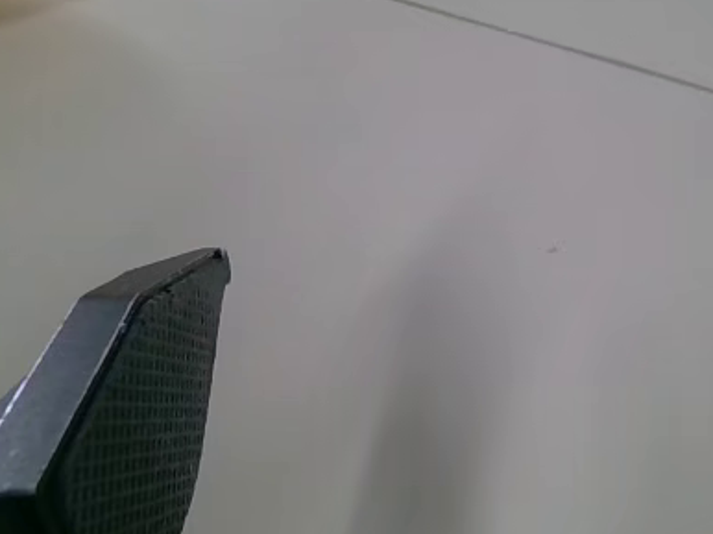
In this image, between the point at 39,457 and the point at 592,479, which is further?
the point at 592,479

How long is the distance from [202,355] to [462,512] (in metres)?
0.065

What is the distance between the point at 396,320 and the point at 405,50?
0.391 feet

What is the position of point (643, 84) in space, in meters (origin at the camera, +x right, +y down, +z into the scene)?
(0.098, -0.062, 0.240)

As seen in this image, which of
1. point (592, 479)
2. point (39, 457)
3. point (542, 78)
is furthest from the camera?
point (542, 78)

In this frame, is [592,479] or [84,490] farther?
[592,479]

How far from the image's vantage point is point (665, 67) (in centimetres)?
24.9

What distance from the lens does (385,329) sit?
156mm

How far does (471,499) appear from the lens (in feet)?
0.439

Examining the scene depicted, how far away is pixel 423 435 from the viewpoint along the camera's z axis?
141 millimetres

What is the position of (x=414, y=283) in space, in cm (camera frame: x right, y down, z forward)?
(1.3, 0.4, 16.5)

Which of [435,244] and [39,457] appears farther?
[435,244]

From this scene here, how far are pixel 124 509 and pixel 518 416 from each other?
0.306 ft

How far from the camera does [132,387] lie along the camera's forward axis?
7.0cm

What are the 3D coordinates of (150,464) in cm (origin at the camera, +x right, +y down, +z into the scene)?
(-2.0, 1.9, 7.4)

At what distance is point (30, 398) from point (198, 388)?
2.7cm

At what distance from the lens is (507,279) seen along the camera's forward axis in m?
0.168

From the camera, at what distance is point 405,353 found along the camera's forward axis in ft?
0.500

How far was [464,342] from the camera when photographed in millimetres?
155

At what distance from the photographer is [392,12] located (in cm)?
25.9

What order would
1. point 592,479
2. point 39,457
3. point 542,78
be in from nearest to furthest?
1. point 39,457
2. point 592,479
3. point 542,78

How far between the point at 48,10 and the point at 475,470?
0.662 ft
